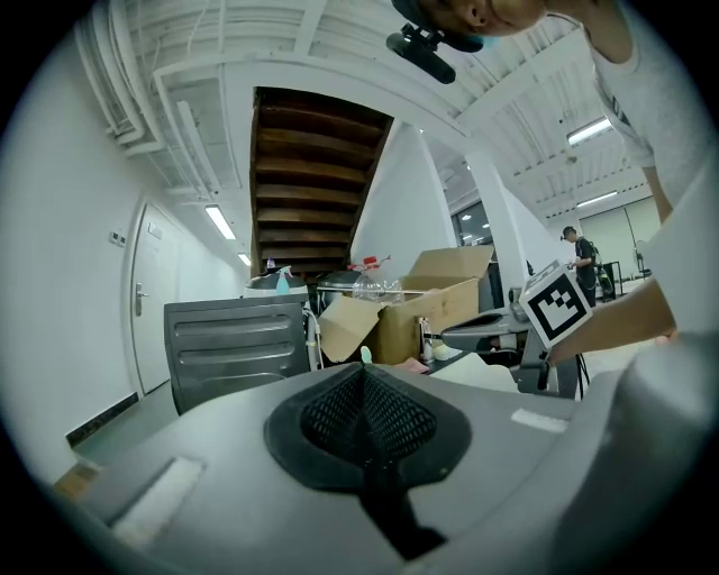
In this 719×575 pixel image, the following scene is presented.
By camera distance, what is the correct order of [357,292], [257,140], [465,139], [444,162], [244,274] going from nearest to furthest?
[357,292]
[257,140]
[465,139]
[444,162]
[244,274]

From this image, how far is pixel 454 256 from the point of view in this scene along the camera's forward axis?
0.984 m

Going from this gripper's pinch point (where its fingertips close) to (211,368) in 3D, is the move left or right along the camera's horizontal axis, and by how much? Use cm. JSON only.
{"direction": "left", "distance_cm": 49.3}

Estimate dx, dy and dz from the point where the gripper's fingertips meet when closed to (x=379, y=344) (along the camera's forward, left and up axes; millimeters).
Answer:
(527, -60, -182)

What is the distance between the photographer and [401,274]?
5.165ft

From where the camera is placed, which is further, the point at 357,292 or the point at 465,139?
the point at 465,139

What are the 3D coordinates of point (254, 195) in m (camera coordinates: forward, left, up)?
(1.369, 1.032, 0.850)

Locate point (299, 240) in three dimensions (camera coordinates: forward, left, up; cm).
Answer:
(193.3, 74.6, 51.8)

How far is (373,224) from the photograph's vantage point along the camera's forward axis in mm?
1964

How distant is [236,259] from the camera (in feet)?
11.847

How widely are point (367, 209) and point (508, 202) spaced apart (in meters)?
1.606

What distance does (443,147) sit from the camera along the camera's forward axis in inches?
112.84

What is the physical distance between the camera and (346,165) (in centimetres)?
155.3

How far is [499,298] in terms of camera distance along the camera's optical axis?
1.468m

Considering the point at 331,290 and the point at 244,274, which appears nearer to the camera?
the point at 331,290

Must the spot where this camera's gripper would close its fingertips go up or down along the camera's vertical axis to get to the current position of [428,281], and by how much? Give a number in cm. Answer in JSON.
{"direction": "up", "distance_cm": 7.0}

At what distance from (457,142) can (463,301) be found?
5.897ft

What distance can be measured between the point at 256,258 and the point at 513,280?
282.8 cm

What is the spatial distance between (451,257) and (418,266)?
10.04 inches

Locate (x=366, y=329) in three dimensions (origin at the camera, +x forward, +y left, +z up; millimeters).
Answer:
(522, -16, -144)

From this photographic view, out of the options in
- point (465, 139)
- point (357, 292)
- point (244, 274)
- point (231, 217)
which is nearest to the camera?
point (357, 292)

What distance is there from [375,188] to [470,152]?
1.212 m

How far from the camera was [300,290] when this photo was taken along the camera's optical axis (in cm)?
126.0

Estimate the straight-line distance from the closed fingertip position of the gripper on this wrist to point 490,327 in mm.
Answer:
175

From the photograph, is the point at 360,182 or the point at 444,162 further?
the point at 444,162

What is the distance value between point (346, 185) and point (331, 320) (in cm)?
156.9

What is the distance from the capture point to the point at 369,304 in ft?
2.079
